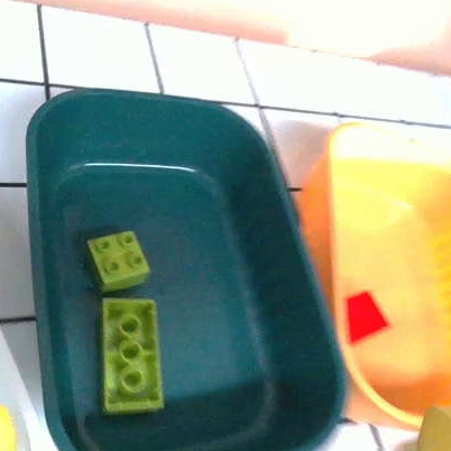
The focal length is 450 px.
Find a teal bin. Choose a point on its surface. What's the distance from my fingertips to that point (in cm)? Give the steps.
Where the fingertips would meet: at (215, 427), depth ≈ 9.4 cm
Teal bin: at (155, 100), depth ≈ 30.1 cm
Forward = object depth − fingertip depth = 30.1 − 9.4 = 20.7 cm
Right of the fingertips ≈ -3.8 cm
Down from the fingertips ≈ -14.7 cm
Distance = √(forward² + right² + down²) = √(20.7² + (-3.8)² + (-14.7)²) = 25.7 cm
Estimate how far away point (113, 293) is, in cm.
29.3
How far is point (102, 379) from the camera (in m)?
0.250
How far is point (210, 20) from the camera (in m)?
0.461
